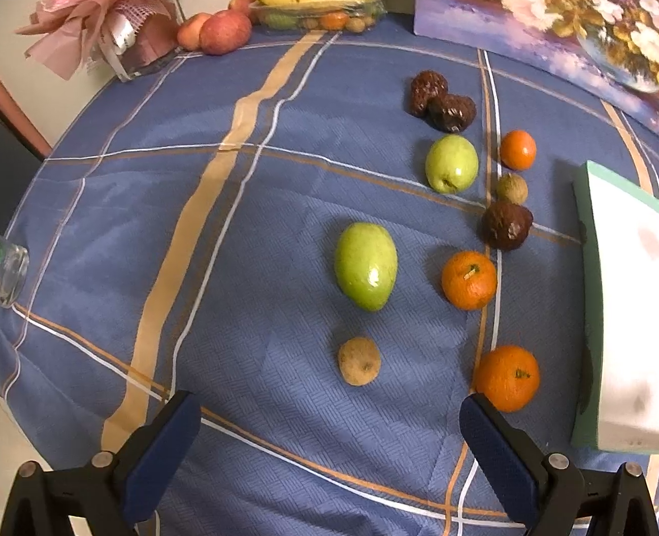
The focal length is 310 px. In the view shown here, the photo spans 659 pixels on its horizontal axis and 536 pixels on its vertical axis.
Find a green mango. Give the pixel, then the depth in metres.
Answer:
(366, 265), 0.168 metres

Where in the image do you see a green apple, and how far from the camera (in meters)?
(451, 163), 0.194 meters

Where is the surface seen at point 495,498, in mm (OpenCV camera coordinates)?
(102, 136, 130)

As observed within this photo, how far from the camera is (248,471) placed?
6.02 inches

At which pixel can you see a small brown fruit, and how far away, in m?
[358,360], 0.162 m

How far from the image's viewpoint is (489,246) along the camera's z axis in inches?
7.86

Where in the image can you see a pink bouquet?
[104, 8]

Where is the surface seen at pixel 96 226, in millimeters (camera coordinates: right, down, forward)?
(-232, -48, 246)

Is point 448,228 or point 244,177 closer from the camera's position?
point 448,228

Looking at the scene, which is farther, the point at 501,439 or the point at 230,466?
the point at 230,466

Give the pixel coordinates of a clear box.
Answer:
[305,20]

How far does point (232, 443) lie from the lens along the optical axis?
6.34 inches

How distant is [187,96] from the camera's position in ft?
1.026

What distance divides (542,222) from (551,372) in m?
0.116

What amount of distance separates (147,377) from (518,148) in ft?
1.078

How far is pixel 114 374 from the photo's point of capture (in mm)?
185

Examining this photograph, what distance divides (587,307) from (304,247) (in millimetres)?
211

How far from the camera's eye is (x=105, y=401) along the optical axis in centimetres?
17.6

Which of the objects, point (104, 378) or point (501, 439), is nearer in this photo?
point (501, 439)

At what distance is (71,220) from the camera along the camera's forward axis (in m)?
0.260

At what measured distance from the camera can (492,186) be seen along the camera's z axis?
220mm

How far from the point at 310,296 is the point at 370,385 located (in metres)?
0.067
